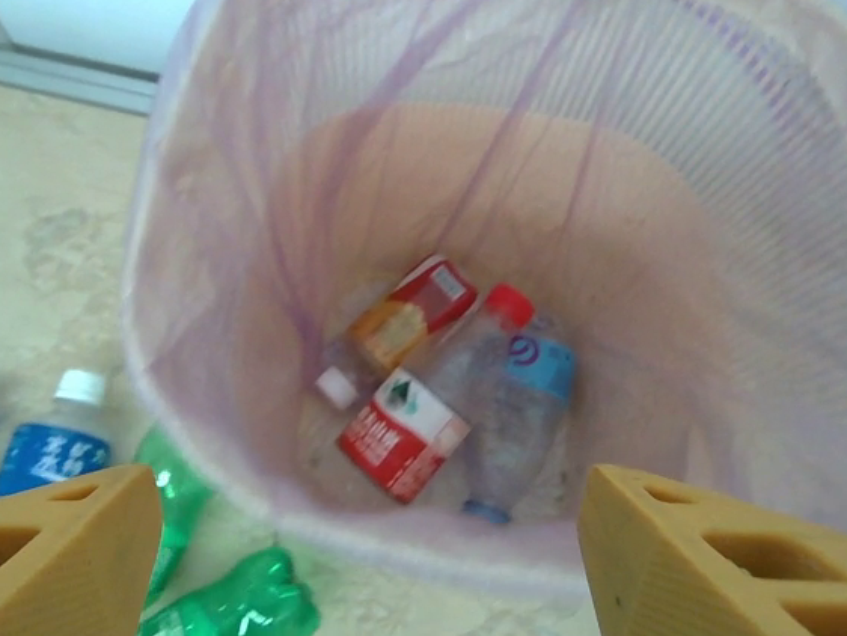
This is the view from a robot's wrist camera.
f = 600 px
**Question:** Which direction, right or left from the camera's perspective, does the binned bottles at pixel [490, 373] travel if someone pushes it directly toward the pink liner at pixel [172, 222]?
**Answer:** Left.

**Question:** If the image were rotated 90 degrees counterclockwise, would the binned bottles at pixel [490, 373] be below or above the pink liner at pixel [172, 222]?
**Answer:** Above.

